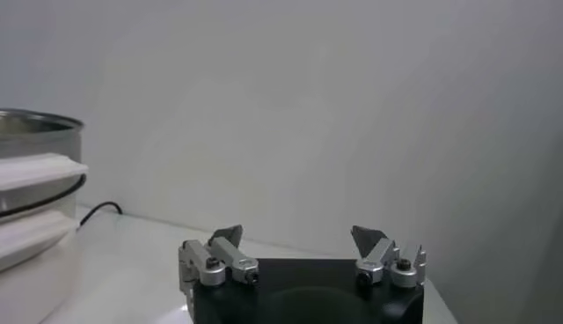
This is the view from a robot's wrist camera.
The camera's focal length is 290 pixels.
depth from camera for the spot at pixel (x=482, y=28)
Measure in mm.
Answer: ~450 mm
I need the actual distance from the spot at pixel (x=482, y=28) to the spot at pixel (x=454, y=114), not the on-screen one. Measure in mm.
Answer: ~136 mm
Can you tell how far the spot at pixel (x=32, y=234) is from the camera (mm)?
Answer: ~260 mm
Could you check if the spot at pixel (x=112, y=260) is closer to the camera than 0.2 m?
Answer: no
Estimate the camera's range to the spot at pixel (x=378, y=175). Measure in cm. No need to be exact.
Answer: ~52 cm
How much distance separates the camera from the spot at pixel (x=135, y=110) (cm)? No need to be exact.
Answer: ~58 cm
